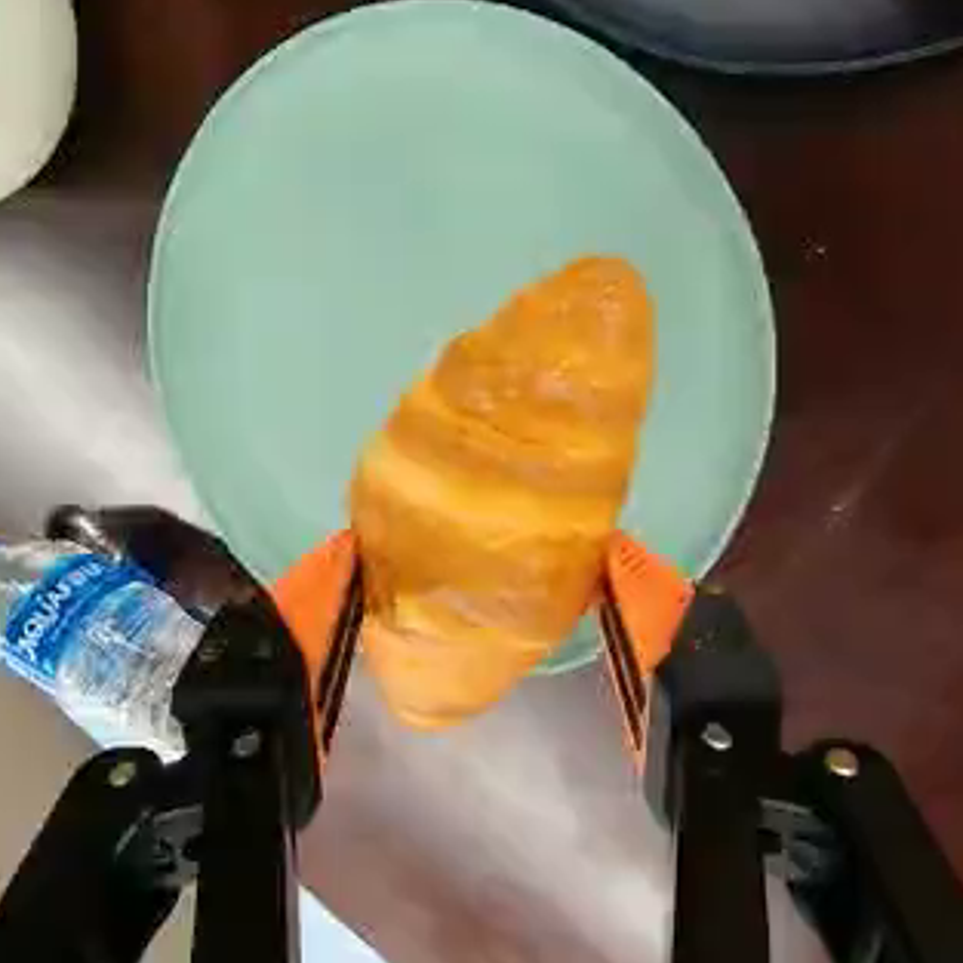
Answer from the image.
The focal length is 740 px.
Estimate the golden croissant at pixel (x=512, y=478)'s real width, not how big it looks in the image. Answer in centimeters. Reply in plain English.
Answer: In reality, the golden croissant at pixel (x=512, y=478) is 6.0 cm wide.
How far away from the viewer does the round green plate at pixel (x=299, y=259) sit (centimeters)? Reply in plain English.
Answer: Relative to the camera, the round green plate at pixel (x=299, y=259) sits at a depth of 29.9 cm.
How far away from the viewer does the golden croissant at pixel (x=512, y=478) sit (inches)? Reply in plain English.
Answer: The depth of the golden croissant at pixel (x=512, y=478) is 6.3 in.
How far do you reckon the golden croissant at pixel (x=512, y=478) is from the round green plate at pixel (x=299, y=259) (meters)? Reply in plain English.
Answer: The segment joining the golden croissant at pixel (x=512, y=478) and the round green plate at pixel (x=299, y=259) has a length of 0.177 m.
